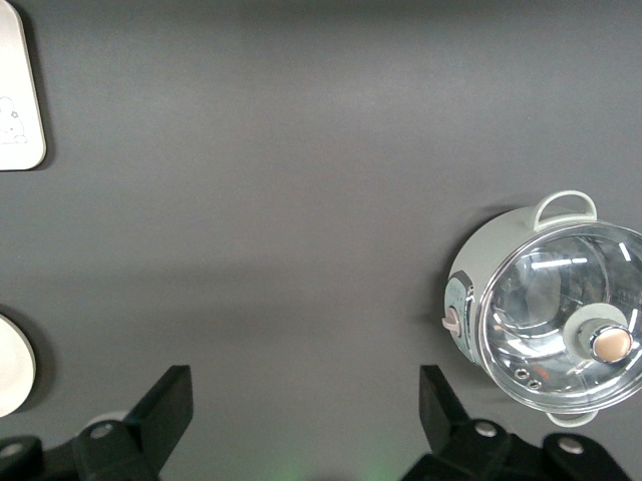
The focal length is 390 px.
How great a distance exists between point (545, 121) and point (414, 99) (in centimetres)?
18.3

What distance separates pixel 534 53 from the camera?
1.670ft

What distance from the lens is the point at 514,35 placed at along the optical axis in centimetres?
50.4

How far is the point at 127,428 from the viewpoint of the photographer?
0.379ft

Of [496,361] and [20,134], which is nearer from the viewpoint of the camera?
[496,361]

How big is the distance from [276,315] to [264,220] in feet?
0.48

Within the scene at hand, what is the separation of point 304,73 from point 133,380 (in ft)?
1.77

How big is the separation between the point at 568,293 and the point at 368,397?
335 millimetres

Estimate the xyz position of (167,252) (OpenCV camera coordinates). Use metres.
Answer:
(-0.232, 0.015, 0.574)

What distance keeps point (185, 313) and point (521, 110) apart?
0.57m

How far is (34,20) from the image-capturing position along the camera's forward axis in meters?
0.51

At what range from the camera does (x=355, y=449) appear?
25.50 inches

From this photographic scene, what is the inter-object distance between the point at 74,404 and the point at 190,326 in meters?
0.25

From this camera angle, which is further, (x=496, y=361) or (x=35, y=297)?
(x=35, y=297)

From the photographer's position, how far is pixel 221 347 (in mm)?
608

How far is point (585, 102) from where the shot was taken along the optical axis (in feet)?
1.71

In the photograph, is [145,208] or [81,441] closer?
[81,441]

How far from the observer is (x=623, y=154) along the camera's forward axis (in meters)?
0.54

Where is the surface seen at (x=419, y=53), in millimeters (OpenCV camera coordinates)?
(127, -250, 511)

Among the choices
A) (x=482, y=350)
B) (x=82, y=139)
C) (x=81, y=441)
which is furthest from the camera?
(x=82, y=139)

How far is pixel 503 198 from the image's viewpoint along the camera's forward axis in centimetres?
55.2

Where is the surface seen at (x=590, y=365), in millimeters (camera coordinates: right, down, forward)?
(342, 158, 493)

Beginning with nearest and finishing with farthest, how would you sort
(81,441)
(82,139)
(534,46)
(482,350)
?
(81,441) → (482,350) → (534,46) → (82,139)
